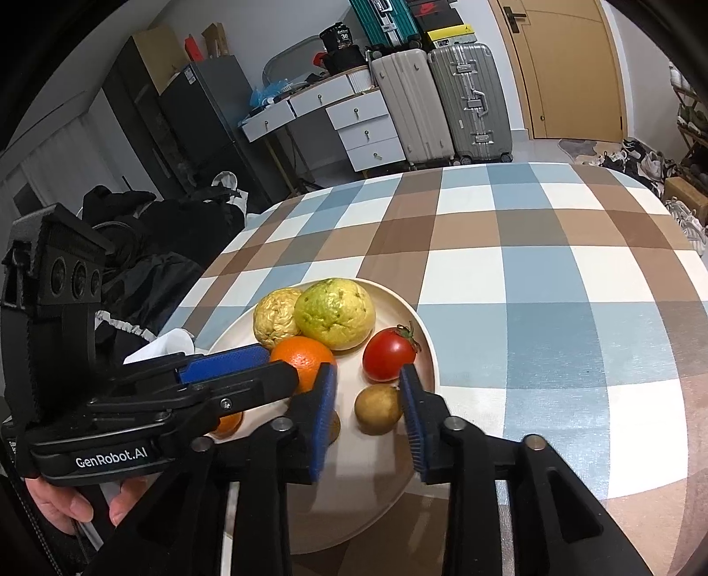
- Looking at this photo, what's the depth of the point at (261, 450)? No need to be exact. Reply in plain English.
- Roughly 6 cm from the viewpoint.
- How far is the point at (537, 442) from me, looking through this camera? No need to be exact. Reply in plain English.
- About 6 cm.
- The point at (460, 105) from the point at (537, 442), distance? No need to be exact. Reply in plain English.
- Best guess: 156 cm.
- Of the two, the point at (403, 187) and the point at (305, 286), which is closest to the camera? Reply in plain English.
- The point at (305, 286).
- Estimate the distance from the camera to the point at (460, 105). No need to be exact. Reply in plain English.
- The camera is 108 cm from the point at (460, 105).
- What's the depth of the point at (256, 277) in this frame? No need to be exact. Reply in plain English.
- Roughly 31 cm from the viewpoint.
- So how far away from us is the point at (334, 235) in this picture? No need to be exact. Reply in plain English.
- That's 31 cm.
